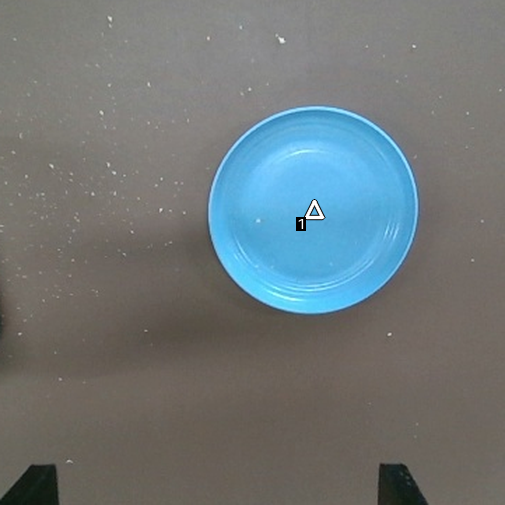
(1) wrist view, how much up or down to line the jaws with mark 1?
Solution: up by 8.9cm
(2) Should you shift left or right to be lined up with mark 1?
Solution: right
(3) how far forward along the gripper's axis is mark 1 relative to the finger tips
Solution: 37.4cm
